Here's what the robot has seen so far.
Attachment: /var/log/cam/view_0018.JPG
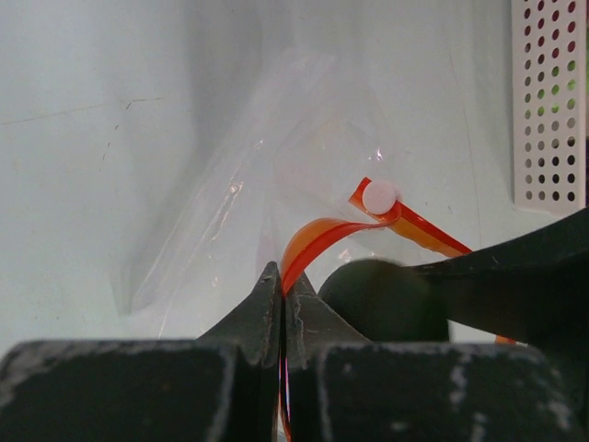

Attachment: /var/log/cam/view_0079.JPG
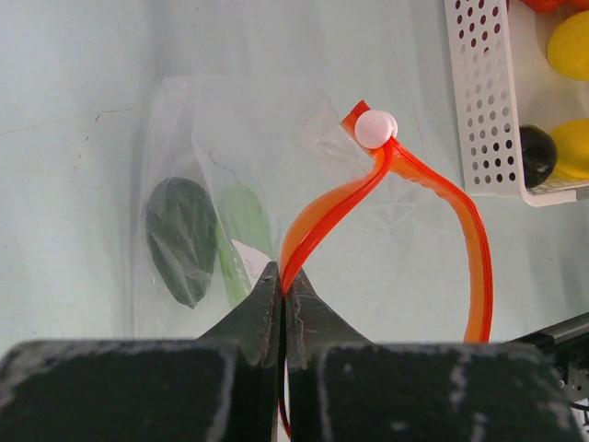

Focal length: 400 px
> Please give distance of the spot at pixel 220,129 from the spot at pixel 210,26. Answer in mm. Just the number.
91
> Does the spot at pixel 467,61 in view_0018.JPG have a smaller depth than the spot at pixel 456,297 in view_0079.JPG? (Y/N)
Y
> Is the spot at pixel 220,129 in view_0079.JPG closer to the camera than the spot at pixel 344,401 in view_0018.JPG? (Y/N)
N
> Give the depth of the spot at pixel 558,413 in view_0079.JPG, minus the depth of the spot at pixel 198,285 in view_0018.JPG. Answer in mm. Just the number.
-307
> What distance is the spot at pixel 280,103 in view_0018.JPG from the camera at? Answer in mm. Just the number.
339
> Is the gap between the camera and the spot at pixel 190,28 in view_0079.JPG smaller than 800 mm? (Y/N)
Y
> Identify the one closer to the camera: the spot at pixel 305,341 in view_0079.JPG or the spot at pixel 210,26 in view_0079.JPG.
spot at pixel 305,341 in view_0079.JPG
